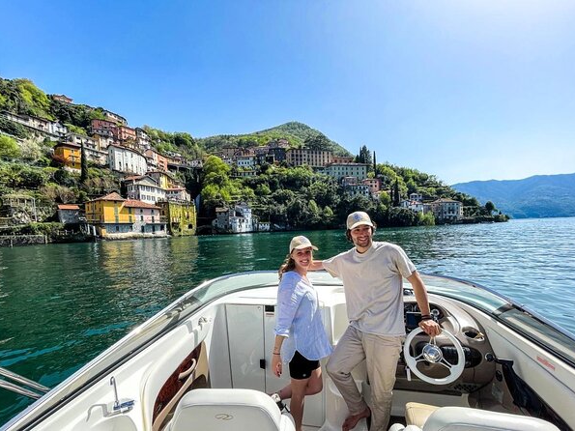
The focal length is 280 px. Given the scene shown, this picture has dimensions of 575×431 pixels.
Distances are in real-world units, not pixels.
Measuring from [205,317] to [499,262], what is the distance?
2140 cm

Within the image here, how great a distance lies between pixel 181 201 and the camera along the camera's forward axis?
6766cm

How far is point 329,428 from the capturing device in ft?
8.78

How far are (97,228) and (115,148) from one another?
28.6 metres

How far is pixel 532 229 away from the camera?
54244mm

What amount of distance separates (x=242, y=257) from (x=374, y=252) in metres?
24.4

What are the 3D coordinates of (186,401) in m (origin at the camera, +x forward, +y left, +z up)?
(1.24, 0.45, -0.83)

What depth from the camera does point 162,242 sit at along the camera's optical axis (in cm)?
4730

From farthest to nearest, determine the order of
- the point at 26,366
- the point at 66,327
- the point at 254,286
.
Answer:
the point at 66,327, the point at 26,366, the point at 254,286

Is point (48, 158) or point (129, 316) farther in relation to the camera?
point (48, 158)

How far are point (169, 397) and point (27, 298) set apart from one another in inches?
536

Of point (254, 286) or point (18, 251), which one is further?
point (18, 251)

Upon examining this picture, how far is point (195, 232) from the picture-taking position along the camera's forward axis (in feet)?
228

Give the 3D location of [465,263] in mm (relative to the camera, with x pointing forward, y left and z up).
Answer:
(19099, -11554, -3138)

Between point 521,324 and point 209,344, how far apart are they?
9.10 feet

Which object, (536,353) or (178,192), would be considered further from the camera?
(178,192)

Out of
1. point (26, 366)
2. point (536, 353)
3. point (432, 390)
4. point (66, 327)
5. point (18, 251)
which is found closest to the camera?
point (536, 353)

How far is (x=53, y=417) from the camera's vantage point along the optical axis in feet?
4.35

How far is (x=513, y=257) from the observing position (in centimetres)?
2020

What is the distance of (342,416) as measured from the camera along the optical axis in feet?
8.85

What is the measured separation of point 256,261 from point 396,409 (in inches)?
818

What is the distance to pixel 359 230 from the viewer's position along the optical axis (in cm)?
234

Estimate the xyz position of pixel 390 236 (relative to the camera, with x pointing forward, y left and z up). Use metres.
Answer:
(47.34, -16.82, -3.44)
